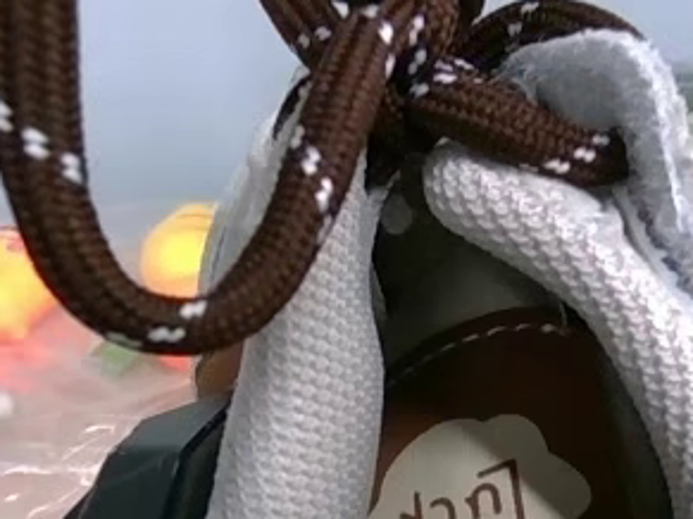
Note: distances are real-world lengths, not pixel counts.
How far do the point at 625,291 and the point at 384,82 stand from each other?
23 millimetres

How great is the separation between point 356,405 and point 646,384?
0.86 inches

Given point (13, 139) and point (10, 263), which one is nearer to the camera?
point (13, 139)

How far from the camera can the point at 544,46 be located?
0.080 metres

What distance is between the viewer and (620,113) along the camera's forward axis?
0.073 metres

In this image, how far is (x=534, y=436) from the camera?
0.262 ft

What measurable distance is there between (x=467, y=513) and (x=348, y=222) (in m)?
0.027

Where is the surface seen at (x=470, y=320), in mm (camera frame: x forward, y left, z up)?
(88, -11, -6)

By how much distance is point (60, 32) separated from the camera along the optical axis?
6.1 cm

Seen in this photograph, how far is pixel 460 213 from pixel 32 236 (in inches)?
1.26

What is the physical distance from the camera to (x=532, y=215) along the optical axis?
0.072 metres

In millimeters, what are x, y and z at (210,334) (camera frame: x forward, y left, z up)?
(61, 9, -5)

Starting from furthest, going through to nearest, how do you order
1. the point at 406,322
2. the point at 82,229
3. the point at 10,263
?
the point at 10,263 → the point at 406,322 → the point at 82,229

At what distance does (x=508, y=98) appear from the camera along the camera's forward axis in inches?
2.87

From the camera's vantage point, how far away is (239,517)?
66 mm

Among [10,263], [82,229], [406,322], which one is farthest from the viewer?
[10,263]

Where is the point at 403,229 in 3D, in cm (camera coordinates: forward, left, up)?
(9.1, -0.5, 0.3)

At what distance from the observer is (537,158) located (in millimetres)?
72

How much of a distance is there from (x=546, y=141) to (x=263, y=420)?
30 millimetres

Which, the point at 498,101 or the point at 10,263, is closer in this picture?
the point at 498,101

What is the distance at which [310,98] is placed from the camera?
0.068 meters
